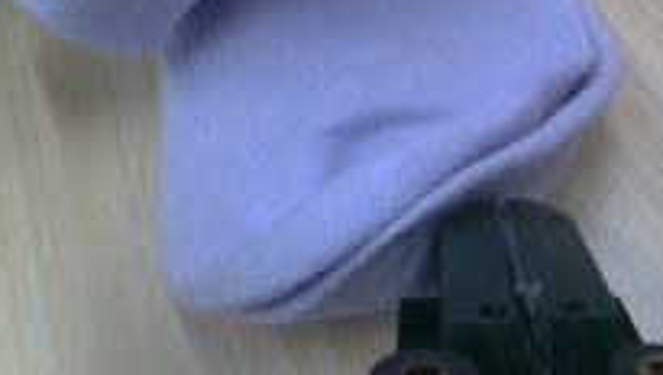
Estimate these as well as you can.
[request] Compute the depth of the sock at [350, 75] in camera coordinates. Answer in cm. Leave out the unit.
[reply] 10.7
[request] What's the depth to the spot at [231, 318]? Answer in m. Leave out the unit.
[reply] 0.122
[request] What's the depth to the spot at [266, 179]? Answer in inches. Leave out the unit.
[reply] 4.0
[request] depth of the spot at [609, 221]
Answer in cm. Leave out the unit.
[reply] 11.2
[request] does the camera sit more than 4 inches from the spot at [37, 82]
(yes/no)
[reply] Yes.
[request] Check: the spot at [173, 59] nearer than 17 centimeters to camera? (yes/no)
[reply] Yes.
